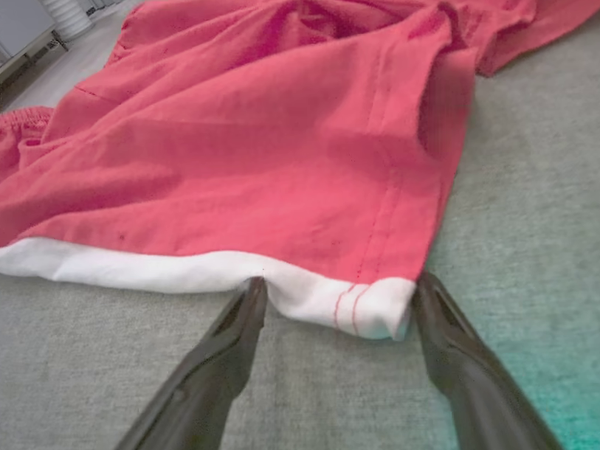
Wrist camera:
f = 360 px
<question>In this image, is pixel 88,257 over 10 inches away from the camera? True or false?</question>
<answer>false</answer>
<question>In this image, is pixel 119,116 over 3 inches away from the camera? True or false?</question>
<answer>true</answer>
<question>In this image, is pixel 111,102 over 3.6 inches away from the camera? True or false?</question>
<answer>true</answer>
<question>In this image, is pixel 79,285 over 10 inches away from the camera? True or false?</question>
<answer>false</answer>
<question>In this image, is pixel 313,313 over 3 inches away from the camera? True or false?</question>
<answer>true</answer>
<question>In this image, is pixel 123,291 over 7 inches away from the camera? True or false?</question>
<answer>false</answer>
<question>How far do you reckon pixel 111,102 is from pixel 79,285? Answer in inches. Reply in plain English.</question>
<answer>About 4.4 inches.</answer>
